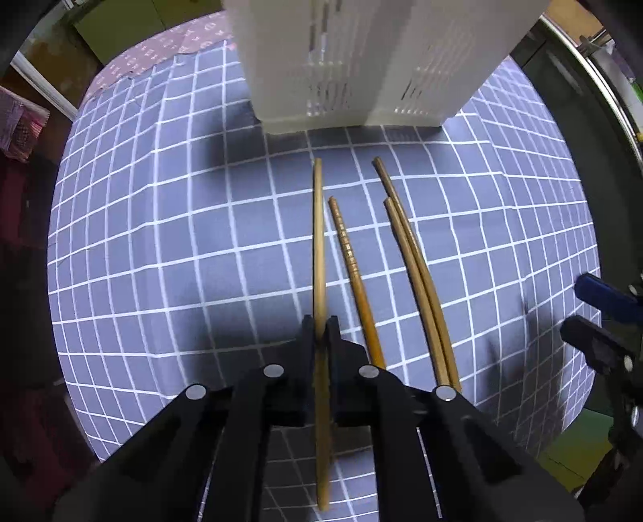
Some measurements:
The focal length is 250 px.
The estimated depth of the surface at (278, 328) from the camera is 5 in.
The estimated depth of the surface at (363, 132) from the camera is 5 in.
The estimated depth of the surface at (504, 406) from the camera is 5 in.
The estimated depth of the surface at (522, 225) from the camera is 5 in.
The estimated depth of the surface at (139, 357) from the camera is 5 in.
The estimated depth of the surface at (429, 100) from the camera is 4 in.
